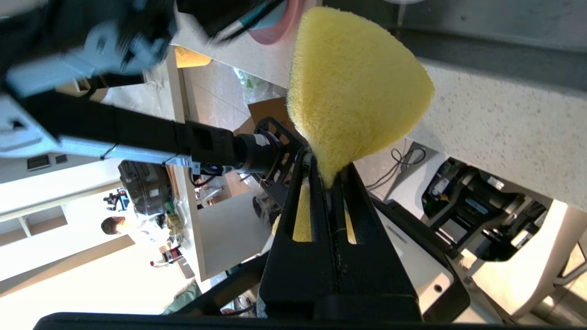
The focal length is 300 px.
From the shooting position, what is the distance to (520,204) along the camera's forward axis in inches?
36.59

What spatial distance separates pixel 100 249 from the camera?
11.200 feet

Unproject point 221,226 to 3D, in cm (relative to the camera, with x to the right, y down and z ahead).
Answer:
(-53.8, 44.3, 217.1)

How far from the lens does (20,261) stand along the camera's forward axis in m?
3.256

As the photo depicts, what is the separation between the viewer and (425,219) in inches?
44.52

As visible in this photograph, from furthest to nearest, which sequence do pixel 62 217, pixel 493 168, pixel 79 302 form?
pixel 62 217 → pixel 79 302 → pixel 493 168

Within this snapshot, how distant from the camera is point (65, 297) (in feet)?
9.790

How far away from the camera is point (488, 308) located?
40.6 cm

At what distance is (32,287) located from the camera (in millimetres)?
2902

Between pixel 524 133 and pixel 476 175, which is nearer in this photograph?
pixel 524 133

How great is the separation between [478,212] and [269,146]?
2.501 ft

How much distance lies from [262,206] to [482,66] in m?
1.959

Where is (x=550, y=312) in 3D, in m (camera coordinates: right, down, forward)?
(0.964, 0.553, 1.103)

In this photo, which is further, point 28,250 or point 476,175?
point 28,250

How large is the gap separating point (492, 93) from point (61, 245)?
4561 millimetres

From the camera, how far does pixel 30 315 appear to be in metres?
2.816

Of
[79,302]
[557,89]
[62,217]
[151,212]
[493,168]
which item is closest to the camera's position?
[557,89]

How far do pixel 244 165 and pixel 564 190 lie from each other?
0.488 metres

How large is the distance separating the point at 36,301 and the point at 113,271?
660mm

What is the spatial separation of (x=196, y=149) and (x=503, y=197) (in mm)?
951

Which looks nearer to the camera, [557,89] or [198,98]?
[557,89]

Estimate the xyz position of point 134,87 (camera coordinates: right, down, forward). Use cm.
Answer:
(-77.6, -37.9, 141.7)

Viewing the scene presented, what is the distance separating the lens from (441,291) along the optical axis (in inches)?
17.11
